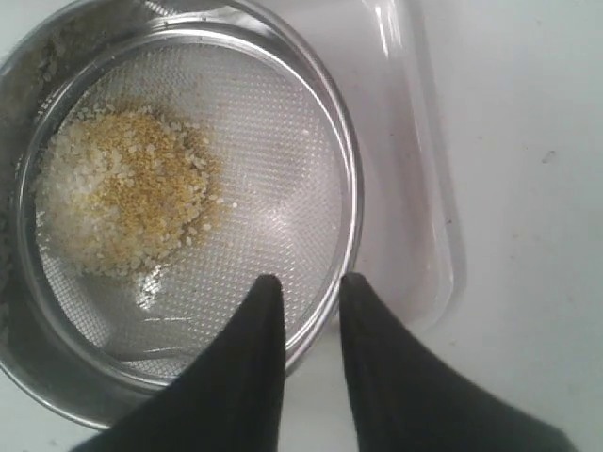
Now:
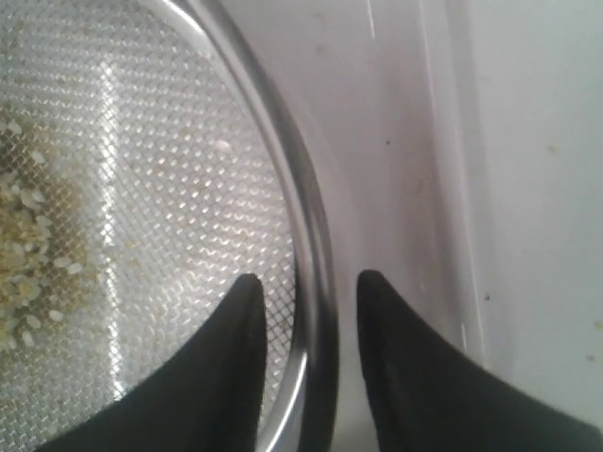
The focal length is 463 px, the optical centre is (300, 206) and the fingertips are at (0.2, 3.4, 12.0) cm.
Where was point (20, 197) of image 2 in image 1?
[193, 162]
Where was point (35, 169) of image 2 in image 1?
[203, 147]
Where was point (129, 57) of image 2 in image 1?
[258, 91]
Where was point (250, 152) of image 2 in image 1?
[321, 136]
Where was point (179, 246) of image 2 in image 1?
[275, 190]
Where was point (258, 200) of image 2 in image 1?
[324, 161]
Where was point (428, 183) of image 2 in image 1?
[413, 154]
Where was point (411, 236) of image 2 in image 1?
[404, 182]
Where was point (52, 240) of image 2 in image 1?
[208, 185]
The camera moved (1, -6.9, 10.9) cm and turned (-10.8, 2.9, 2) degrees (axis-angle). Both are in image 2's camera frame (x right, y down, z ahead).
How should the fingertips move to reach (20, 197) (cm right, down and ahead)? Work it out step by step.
In image 1: (193, 162)
Lens distortion: small
Corrected for the turn = (193, 162) rotated by (10.8, -2.9, -2) degrees = (160, 74)
Disparity in x = 160 − 20 = 140 px
Pixels from centre = 160 − 300 = -140 px
Depth = (focal length × move right − pixels from centre × move ahead) ÷ disparity = (463 × 1 − (-140) × 10.9) ÷ 140 = (463 − (-1526)) ÷ 140 = 1989 ÷ 140 = 14.2 cm
Right of the camera = (x − centre x) × depth ÷ focal length = (20 − 300) × 14.2 ÷ 463 = -8.6 cm
Down from the camera = (y − centre y) × depth ÷ focal length = (197 − 206) × 14.2 ÷ 463 = -0.3 cm
From the fingertips = (right, down, depth) − fingertips = (-8.6, -0.3, 14.2) − (0.2, 3.4, 12.0) = (-8.8, -3.7, 2.2) cm
Would closing now pinch that exact spot? no
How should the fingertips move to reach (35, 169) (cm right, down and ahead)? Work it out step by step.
In image 1: (203, 147)
Lens distortion: small
Corrected for the turn = (203, 147) rotated by (10.8, -2.9, -2) degrees = (170, 58)
Disparity in x = 170 − 35 = 135 px
Pixels from centre = 170 − 300 = -130 px
Depth = (focal length × move right − pixels from centre × move ahead) ÷ disparity = (463 × 1 − (-130) × 10.9) ÷ 135 = (463 − (-1417)) ÷ 135 = 1880 ÷ 135 = 13.9 cm
Right of the camera = (x − centre x) × depth ÷ focal length = (35 − 300) × 13.9 ÷ 463 = -8.0 cm
Down from the camera = (y − centre y) × depth ÷ focal length = (169 − 206) × 13.9 ÷ 463 = -1.1 cm
From the fingertips = (right, down, depth) − fingertips = (-8.0, -1.1, 13.9) − (0.2, 3.4, 12.0) = (-8.2, -4.5, 1.9) cm
Would closing now pinch that exact spot? no
